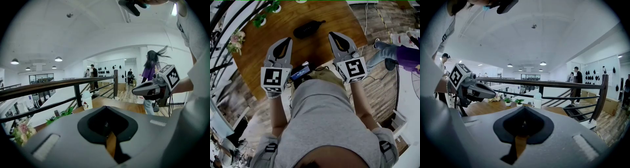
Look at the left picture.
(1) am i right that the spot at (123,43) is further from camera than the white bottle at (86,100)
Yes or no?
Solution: Yes
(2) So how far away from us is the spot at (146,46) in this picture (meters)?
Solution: 1.252 meters
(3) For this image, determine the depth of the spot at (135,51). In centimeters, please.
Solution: 278.1 centimeters
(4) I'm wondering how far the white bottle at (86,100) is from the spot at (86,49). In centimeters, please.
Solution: 295.0 centimeters
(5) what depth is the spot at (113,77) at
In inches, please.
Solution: 65.5 inches
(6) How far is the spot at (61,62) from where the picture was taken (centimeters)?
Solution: 339.3 centimeters
